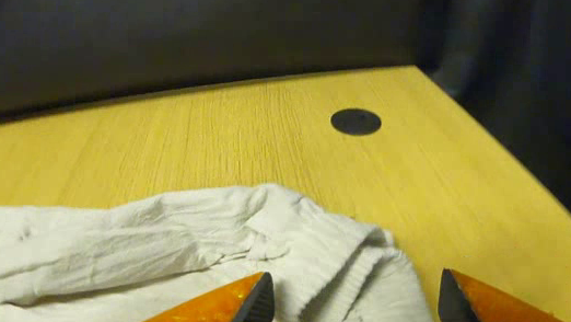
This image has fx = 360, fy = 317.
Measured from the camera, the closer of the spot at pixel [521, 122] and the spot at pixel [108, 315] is the spot at pixel [108, 315].
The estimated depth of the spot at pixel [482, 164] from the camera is 13 inches.
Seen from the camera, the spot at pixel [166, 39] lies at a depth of 16 inches.
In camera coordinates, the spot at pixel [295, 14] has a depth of 17 inches.
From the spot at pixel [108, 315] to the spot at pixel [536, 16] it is 31 inches.
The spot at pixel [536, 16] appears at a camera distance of 19 inches.
